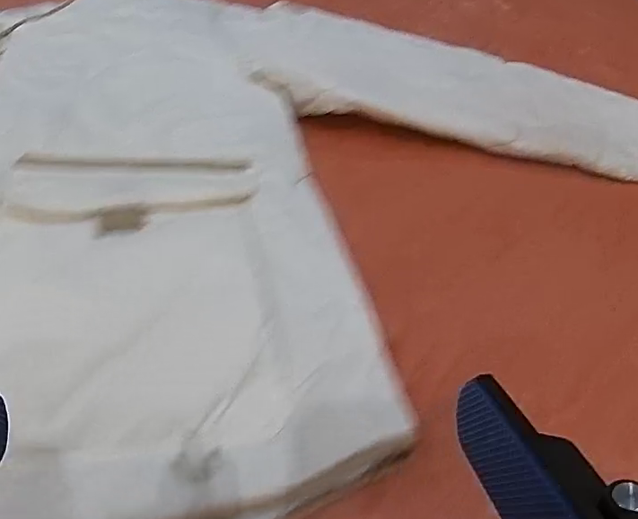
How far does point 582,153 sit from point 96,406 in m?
0.423

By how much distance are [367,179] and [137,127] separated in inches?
6.54

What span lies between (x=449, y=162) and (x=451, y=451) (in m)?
0.232

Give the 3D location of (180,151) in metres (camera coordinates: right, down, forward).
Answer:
(-0.091, -0.072, 0.352)

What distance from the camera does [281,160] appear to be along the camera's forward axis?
362 millimetres

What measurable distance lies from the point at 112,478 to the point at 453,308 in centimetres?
20.8

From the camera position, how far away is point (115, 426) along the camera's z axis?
0.732 ft

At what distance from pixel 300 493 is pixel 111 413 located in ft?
0.294

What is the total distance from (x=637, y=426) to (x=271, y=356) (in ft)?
0.732

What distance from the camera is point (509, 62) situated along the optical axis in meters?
0.565

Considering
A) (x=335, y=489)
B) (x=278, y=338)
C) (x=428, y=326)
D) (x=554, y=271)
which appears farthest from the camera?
(x=554, y=271)

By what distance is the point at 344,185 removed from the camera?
0.379m

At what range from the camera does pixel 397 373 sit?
285 mm

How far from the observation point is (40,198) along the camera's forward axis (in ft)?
1.009

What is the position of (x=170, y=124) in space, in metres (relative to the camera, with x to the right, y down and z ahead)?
(-0.102, -0.095, 0.369)

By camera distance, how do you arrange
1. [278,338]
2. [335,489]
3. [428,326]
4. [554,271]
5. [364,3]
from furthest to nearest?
[364,3] > [554,271] > [428,326] > [278,338] > [335,489]

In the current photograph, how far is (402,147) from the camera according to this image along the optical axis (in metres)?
0.419

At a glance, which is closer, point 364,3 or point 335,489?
point 335,489

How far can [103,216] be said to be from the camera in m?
0.302

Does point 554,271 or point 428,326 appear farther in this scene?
point 554,271

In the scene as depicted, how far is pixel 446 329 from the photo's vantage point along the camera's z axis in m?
0.310

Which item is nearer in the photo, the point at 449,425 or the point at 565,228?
the point at 449,425

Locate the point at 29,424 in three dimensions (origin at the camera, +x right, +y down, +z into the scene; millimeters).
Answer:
(-126, 76, 214)
